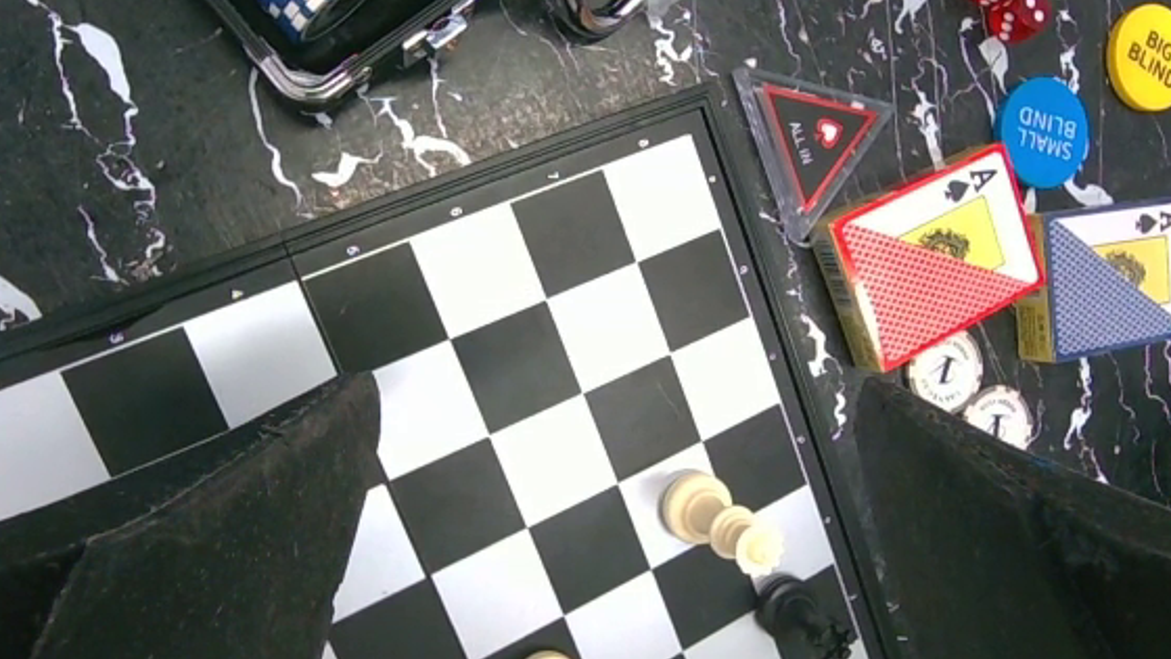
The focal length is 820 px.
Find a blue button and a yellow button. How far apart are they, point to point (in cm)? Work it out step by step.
Blue button: at (1044, 118), depth ≈ 36.8 cm
Yellow button: at (1151, 51), depth ≈ 38.7 cm
Offset across the image ≈ 7.1 cm
Depth offset = 38.7 - 36.8 = 1.9 cm
Total distance = √(offset across the image² + depth offset²) = √(7.1² + 1.9²) = 7.3 cm
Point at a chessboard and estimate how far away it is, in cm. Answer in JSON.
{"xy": [555, 310], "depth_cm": 28.4}
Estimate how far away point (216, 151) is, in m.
0.268
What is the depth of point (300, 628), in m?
0.115
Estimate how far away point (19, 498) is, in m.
0.236
